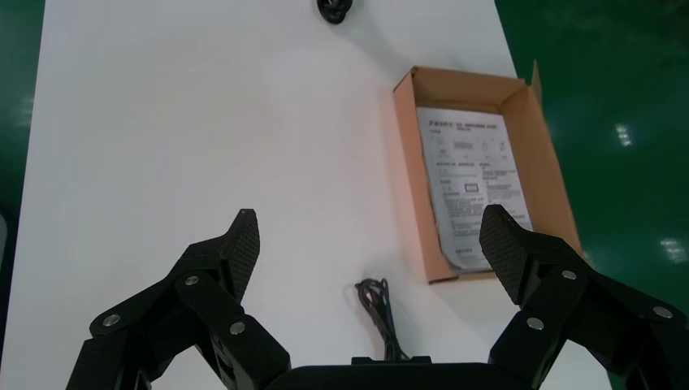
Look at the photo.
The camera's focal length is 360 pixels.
Range to the surface at column 192, row 206 (inches)? The surface at column 192, row 206 sits about 13.1 in away.
What margin of depth does the surface at column 210, row 201 have over the surface at column 554, row 343 (inches)? Around 10.4 in, I think.
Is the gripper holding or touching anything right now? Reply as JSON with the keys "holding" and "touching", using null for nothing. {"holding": null, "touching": null}
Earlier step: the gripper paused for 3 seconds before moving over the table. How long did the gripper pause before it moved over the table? 3 seconds
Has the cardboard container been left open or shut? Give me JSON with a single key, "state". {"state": "open"}
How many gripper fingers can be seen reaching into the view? There are two gripper fingers in view.
